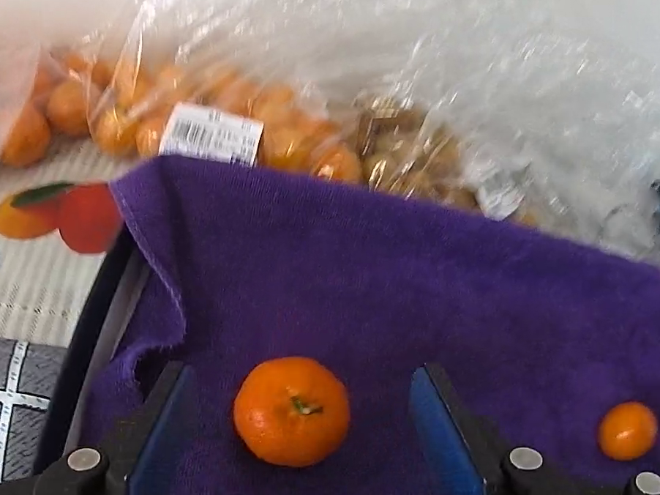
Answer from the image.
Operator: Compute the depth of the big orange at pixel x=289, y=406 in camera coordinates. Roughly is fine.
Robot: I'd say 6 in.
